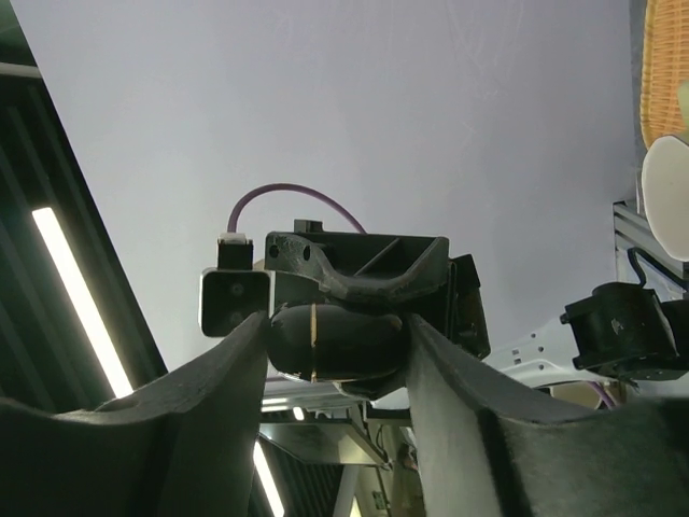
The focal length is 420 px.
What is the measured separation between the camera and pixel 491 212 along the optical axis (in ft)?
2.304

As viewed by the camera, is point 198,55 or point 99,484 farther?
point 198,55

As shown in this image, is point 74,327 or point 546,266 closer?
point 546,266

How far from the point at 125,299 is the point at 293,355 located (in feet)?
8.018

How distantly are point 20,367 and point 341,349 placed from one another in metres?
2.054

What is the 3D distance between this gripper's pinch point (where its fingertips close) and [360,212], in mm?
599

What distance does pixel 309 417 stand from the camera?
0.831 metres

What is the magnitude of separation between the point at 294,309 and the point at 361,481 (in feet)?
15.015

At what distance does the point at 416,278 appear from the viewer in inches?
6.11

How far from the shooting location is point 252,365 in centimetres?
10.8

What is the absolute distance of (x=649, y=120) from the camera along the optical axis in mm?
447

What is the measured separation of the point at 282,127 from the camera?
709 mm

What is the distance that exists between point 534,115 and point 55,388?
2050 millimetres

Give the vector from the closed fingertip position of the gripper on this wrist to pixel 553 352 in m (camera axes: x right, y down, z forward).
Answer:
(0.218, 0.075, 0.278)

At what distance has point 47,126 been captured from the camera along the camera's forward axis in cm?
206.1

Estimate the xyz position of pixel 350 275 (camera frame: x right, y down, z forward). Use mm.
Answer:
(3, 7, 184)

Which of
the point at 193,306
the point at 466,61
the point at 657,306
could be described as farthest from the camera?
the point at 193,306

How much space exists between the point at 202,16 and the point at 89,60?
22.6 centimetres

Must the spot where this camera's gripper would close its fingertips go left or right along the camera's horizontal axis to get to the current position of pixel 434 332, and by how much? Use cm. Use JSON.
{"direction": "right", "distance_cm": 2.7}

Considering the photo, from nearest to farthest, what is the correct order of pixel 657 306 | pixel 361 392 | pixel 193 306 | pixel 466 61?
pixel 361 392 < pixel 657 306 < pixel 466 61 < pixel 193 306

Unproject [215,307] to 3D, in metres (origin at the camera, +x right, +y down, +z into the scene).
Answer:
(-0.079, 0.030, 0.261)

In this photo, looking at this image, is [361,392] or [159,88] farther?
[159,88]

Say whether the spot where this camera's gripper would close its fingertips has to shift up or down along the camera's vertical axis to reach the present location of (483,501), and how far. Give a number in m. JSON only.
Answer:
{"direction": "down", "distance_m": 0.019}

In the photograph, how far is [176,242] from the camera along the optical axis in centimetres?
81.9

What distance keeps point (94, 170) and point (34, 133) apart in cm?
162.6

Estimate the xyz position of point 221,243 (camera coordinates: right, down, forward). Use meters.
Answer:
(-0.079, -0.010, 0.275)

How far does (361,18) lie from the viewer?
0.636 m
